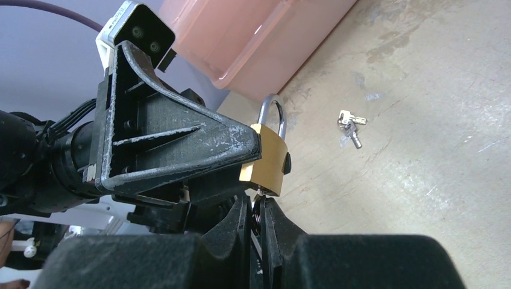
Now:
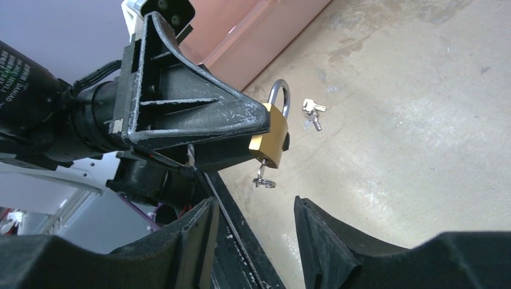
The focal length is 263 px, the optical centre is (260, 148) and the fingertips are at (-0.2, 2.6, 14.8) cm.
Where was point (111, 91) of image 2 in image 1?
[89, 133]
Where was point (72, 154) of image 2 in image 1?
[60, 204]
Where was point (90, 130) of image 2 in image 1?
[72, 178]
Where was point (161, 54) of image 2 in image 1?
[135, 85]
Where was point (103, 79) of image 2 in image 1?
[80, 121]
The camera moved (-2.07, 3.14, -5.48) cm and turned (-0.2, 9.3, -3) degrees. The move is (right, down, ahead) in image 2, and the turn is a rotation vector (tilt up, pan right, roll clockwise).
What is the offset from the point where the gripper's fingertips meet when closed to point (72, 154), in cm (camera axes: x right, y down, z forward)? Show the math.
Same point in image 1: (60, 204)
Lens distortion: small
Without the rotation = (60, 204) rotated by (0.2, -9.3, 3) degrees = (-21, 198)
Parallax in x = -21 − 72 = -93 px
Pixels from centre = -21 − 260 = -281 px
Depth = (focal length × move right − pixels from centre × move ahead) / parallax = (263 × (-2.07) − (-281) × (-5.48)) / (-93) = (-544.41 − 1539.88) / (-93) = -2084.29 / (-93) = 22.4 cm
Right of the camera ≈ -16.3 cm
Down from the camera ≈ 0.5 cm
From the fingertips = (right, down, depth) − fingertips = (-16.3, 0.5, 22.4) − (-0.2, 2.6, 14.8) = (-16.1, -2.1, 7.6) cm
Between the fingers? no
